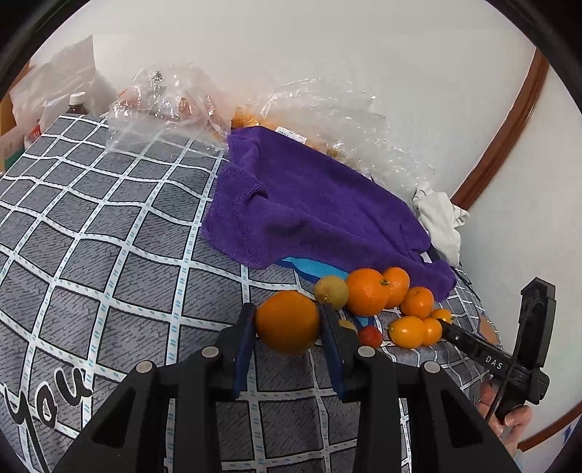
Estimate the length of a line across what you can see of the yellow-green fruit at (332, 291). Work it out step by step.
Physical size: about 2.8 cm
Edges: (316, 283), (348, 299)
Size in the image = sqrt((348 - 316)^2 + (299 - 283)^2) = 36 px
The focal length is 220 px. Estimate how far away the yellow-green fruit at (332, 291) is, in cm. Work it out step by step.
Distance from the camera = focal length * physical size / size in the image = 220 * 2.8 / 36 = 17.1 cm
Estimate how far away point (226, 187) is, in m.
0.152
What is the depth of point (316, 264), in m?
0.198
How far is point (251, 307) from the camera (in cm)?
11.2
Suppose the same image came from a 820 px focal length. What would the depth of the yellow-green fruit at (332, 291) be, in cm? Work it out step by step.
Distance from the camera = focal length * physical size / size in the image = 820 * 2.8 / 36 = 63.8 cm
